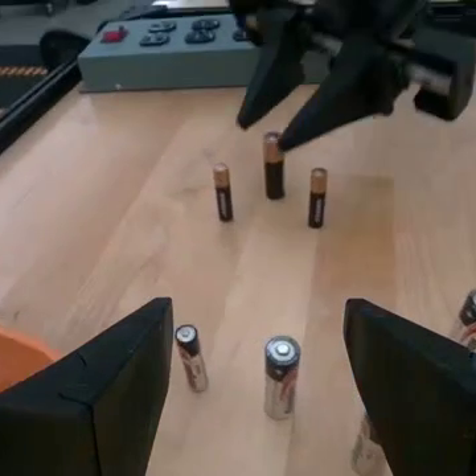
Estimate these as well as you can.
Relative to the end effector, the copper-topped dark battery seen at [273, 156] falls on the right.
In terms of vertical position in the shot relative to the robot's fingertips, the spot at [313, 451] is further down.
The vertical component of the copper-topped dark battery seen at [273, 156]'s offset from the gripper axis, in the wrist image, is 1.1 centimeters up.
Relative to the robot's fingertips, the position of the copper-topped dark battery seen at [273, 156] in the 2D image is higher.
